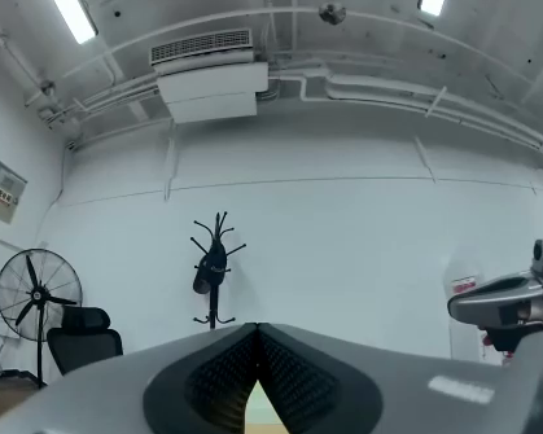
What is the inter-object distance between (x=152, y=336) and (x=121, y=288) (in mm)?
474

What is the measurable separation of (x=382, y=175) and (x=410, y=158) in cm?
47.0

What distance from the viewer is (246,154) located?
179.4cm

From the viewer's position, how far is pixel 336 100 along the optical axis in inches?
62.84

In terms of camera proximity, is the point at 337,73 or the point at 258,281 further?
the point at 337,73

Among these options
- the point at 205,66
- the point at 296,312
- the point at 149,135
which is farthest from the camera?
the point at 149,135

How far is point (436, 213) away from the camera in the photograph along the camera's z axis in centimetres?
151.9

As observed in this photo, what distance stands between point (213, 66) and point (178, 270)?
1.65 metres

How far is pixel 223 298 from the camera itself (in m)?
1.24

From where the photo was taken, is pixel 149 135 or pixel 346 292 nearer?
pixel 346 292

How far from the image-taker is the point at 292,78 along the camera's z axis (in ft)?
4.80

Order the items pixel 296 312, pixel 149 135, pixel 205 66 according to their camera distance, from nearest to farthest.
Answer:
pixel 296 312
pixel 205 66
pixel 149 135

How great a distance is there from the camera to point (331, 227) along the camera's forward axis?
1.47m

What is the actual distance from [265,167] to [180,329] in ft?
4.80

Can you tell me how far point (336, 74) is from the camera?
1412 millimetres

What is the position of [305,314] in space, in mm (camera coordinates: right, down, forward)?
(231, 638, 1199)

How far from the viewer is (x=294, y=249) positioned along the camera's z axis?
4.570 feet

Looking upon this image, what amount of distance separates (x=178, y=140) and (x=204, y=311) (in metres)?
1.74

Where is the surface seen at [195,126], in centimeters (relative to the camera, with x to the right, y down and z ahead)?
(-84.4, -104.1, 202.1)

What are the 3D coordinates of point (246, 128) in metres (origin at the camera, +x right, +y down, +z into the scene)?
(-0.247, -0.930, 1.967)

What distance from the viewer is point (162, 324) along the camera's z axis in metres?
1.14

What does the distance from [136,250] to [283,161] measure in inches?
58.43
